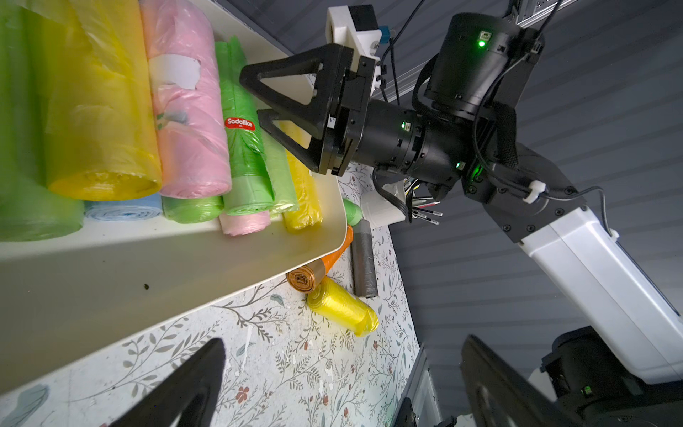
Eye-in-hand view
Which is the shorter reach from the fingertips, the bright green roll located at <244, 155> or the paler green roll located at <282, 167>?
the bright green roll
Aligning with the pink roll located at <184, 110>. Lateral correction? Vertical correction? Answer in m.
0.11 m left; 0.07 m up
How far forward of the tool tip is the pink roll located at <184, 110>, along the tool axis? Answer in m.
0.11 m
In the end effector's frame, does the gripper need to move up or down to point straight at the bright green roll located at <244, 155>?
up
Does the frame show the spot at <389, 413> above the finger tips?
no
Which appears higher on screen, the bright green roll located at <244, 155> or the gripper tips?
the bright green roll located at <244, 155>
